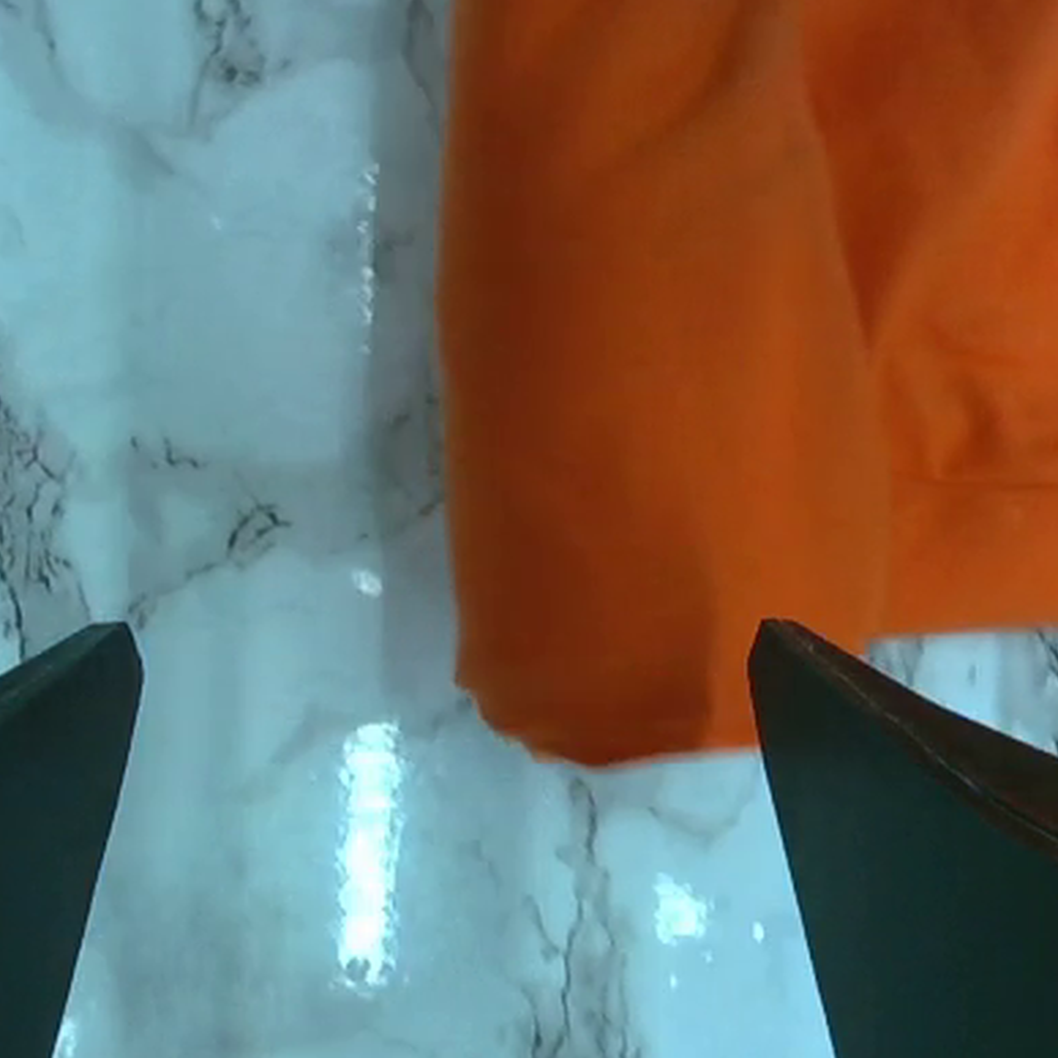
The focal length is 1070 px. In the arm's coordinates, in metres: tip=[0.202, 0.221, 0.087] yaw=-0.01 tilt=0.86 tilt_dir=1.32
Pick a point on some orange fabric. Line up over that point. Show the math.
Orange fabric: at (898, 208)
Going straight down, the gripper lands at: (363, 592)
Gap right in the picture: about 0.113 m
Gap up in the picture: about 0.080 m
Picture right, in the arm's axes = (cos(yaw), sin(yaw)) = (cos(-0.01), sin(-0.01)) = (1.000, -0.010)
Picture up, in the arm's axes = (-sin(yaw), cos(yaw)) = (0.010, 1.000)
Move = gap right * picture right + gap up * picture up = 0.113 * (1.000, -0.010) + 0.080 * (0.010, 1.000) = (0.114, 0.079) m
Goal = tip + move = (0.202, 0.221) + (0.114, 0.079) = (0.316, 0.300) m
Length of the move = sqrt(0.114^2 + 0.079^2) = 0.139 m
Lined up before the move (within 0.02 m)? 0.139 >= 0.02, so no
